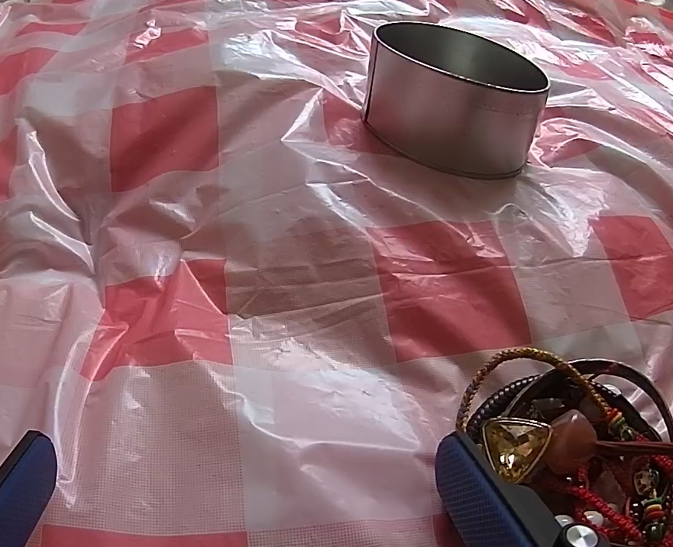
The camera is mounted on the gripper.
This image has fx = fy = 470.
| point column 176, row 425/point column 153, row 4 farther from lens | Point column 153, row 4. |
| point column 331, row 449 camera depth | 5.2 inches. |
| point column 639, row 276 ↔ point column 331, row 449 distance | 6.6 inches. |
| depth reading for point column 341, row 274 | 6.9 inches. |
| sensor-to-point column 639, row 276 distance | 7.6 inches. |
